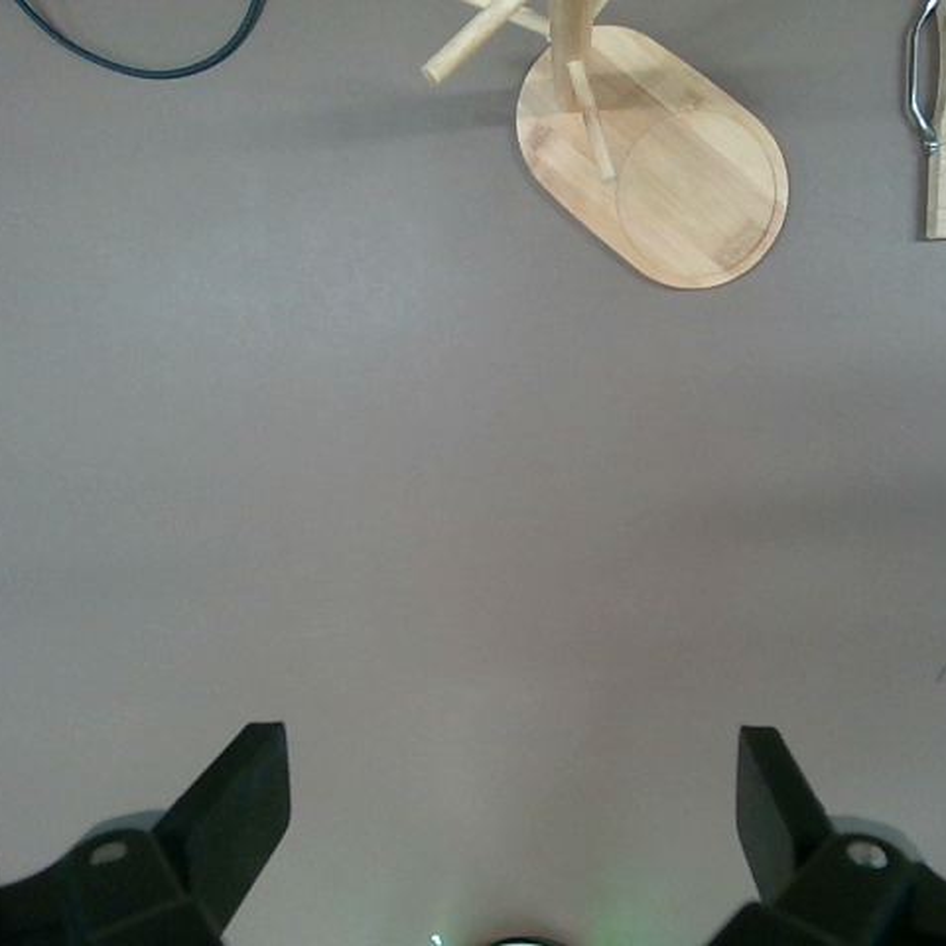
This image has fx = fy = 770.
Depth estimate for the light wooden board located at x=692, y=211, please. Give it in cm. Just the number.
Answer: 57.2
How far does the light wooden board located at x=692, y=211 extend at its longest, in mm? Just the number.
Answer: 219
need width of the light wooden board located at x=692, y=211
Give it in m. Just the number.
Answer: 0.135
